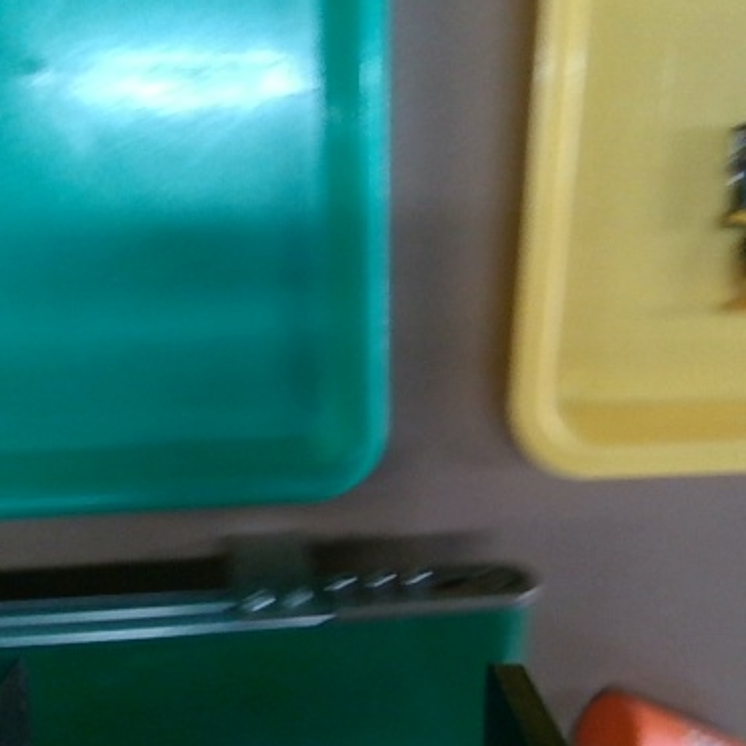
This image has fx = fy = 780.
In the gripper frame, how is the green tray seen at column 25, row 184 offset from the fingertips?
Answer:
The gripper should go 10cm left, 13cm up and 15cm forward.
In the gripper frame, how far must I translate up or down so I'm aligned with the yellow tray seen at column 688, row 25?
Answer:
The gripper should go 19cm up.
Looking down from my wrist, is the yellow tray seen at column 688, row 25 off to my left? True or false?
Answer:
false
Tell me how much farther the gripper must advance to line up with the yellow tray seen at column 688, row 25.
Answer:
16cm in the pointing direction.
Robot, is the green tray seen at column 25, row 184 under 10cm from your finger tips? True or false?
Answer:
false
